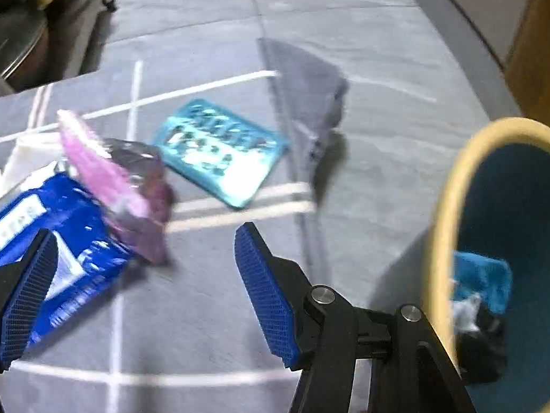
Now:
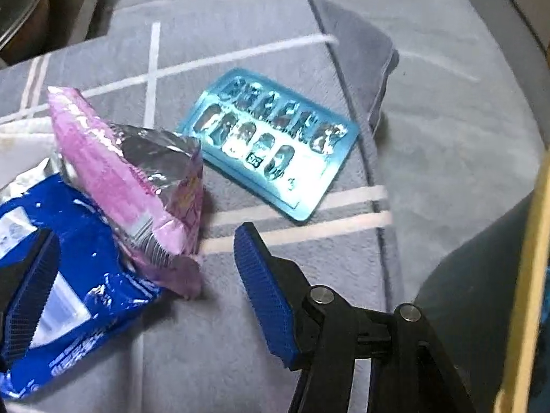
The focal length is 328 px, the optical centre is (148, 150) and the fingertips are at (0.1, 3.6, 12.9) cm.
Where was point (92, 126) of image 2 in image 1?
[89, 138]
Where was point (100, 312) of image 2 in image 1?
[91, 270]
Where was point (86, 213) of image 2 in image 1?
[82, 198]
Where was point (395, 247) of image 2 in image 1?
[316, 228]
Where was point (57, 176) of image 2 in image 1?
[62, 174]
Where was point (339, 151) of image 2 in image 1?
[269, 157]
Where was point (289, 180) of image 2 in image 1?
[229, 179]
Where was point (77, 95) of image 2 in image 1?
[79, 116]
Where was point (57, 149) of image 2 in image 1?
[63, 154]
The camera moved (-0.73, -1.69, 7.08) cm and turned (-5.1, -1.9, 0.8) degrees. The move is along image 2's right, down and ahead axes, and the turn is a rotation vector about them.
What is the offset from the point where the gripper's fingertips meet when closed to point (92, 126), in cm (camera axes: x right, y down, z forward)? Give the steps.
In image 1: (89, 138)
Lens distortion: small
Corrected for the turn = (89, 138) rotated by (5.1, 1.9, -0.8) degrees = (99, 109)
Disparity in y = 109 - 126 = -17 px
Pixels from centre = 109 - 150 = -41 px
Depth = (focal length * move down - pixels from centre * move ahead) / disparity = (328 * (-1.69) - (-41) * 7.08) / (-17) = (-554.32 - (-290.28)) / (-17) = -264.04 / (-17) = 15.5 cm
Right of the camera = (x - centre x) * depth / focal length = (92 - 148) * 15.5 / 328 = -2.6 cm
Down from the camera = (y - centre y) * depth / focal length = (126 - 150) * 15.5 / 328 = -1.1 cm
From the fingertips = (right, down, depth) - fingertips = (-2.6, -1.1, 15.5) - (0.1, 3.6, 12.9) = (-2.7, -4.7, 2.6) cm
Would the fingertips close on that exact spot? no
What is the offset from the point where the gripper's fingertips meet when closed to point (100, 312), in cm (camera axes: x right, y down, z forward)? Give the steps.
In image 1: (91, 270)
Lens distortion: too large to triangulate
Estimated depth ~ 14.4 cm
Right of the camera ~ -2.3 cm
Down from the camera ~ 7.9 cm
From the fingertips = (right, down, depth) - fingertips = (-2.3, 7.9, 14.4) - (0.1, 3.6, 12.9) = (-2.4, 4.3, 1.5) cm
Would the fingertips close on that exact spot? no
